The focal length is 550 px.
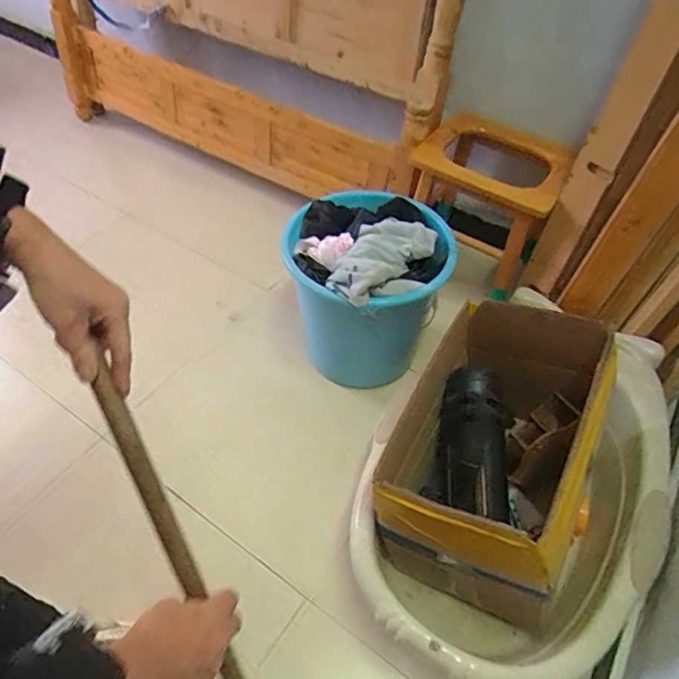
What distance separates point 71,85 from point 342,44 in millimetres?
1154

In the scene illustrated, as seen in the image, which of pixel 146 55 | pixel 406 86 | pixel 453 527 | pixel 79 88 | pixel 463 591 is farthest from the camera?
pixel 79 88

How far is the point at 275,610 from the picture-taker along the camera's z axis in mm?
1019

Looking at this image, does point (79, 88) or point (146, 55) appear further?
point (79, 88)

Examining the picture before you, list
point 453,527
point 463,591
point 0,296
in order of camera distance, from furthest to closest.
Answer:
point 463,591 → point 453,527 → point 0,296

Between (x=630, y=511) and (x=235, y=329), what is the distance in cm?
102.5

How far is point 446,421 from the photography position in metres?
1.082

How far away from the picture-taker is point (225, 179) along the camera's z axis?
193.0 centimetres

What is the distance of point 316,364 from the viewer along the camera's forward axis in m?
1.391

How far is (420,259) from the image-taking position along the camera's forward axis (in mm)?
1178

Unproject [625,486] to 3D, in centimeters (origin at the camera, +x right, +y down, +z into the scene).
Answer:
(56.0, 28.8, 107.0)

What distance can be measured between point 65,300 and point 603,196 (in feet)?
3.991

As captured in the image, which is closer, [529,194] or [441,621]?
[441,621]

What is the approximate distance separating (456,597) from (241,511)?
468mm

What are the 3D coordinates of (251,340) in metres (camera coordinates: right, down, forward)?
(-0.238, 0.003, 1.473)

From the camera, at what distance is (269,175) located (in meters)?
1.762

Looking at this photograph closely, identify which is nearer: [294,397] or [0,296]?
[0,296]

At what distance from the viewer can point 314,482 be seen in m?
1.205

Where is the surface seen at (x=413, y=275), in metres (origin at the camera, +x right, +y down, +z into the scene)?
(0.158, -0.135, 1.162)

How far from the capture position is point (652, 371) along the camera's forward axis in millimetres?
1209

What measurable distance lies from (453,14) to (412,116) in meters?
0.240

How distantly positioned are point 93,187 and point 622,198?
1.854m

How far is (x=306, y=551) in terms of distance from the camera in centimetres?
109.2
